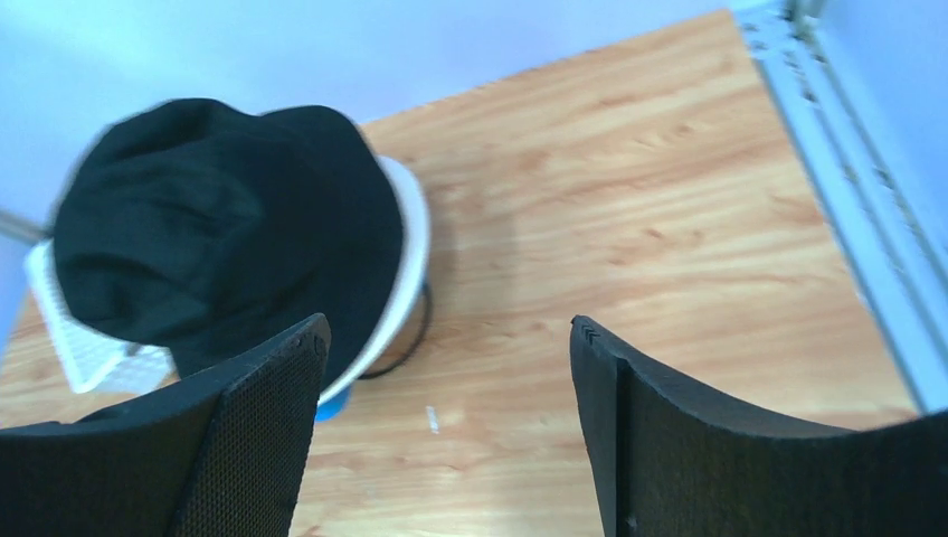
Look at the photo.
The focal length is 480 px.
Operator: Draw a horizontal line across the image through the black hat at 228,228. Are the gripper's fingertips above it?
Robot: no
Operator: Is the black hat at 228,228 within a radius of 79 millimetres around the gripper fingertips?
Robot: no
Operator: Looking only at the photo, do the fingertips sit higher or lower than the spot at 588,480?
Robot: higher
